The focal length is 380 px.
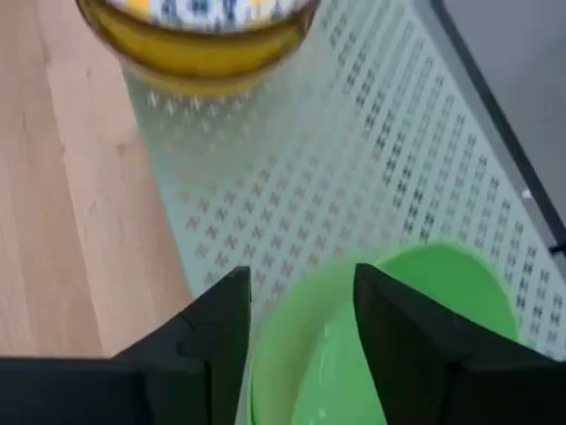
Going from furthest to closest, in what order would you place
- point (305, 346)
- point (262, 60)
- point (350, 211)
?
point (350, 211) > point (262, 60) > point (305, 346)

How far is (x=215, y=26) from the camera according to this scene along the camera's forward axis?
0.15 meters

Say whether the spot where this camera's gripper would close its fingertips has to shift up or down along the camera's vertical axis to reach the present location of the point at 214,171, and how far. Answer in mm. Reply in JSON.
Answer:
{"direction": "up", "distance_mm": 42}

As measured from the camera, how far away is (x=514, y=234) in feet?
0.79

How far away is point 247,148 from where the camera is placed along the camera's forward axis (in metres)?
0.23

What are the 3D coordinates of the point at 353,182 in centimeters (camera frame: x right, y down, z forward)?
(4.2, -1.8, 23.4)

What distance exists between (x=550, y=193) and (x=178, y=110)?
5.467 feet

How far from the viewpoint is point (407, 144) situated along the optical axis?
250 millimetres

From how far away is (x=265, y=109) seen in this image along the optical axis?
237mm

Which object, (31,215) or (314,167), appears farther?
(31,215)

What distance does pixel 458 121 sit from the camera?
26.2cm

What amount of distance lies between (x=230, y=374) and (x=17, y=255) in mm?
304

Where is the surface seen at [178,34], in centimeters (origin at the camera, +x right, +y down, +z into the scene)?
(-4.1, -6.9, 14.7)

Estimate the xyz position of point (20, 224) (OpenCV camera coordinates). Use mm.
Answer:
(-220, 10, 308)

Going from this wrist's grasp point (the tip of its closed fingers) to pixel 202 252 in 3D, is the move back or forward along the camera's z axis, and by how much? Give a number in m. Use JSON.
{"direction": "forward", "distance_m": 0.089}

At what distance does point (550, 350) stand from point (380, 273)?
18.7 cm

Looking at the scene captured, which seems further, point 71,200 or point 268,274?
point 71,200

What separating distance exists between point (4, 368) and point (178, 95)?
21.1cm

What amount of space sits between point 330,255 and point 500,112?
5.487 ft

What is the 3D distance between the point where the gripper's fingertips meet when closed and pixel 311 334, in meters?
0.06

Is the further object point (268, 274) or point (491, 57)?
point (491, 57)

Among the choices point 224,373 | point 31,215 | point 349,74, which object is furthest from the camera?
point 31,215

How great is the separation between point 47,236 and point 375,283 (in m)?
0.31

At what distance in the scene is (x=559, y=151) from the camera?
1570mm

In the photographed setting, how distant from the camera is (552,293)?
234 millimetres

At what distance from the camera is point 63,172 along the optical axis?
12.96 inches

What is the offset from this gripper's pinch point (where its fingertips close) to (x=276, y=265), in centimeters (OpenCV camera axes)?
(-0.8, 0.9, 9.7)
